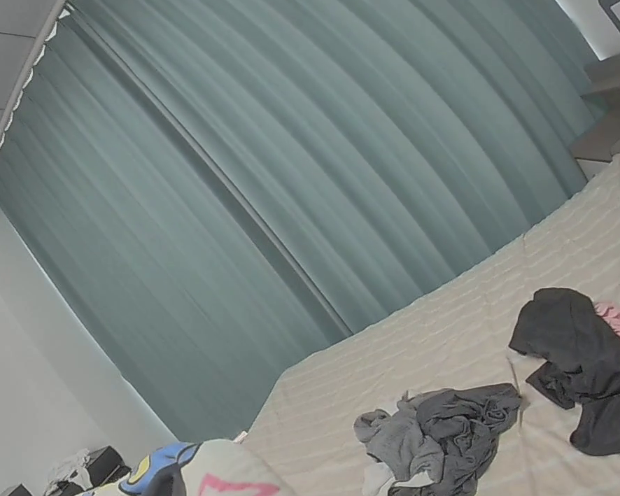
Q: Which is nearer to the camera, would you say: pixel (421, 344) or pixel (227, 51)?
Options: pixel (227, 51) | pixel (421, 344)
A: pixel (421, 344)
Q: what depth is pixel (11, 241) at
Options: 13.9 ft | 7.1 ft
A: 7.1 ft
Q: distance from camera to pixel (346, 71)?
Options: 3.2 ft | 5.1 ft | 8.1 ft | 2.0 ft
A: 5.1 ft
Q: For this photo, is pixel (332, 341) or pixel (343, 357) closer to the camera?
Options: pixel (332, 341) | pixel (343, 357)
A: pixel (343, 357)
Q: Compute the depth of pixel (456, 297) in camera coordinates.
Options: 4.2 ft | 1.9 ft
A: 4.2 ft
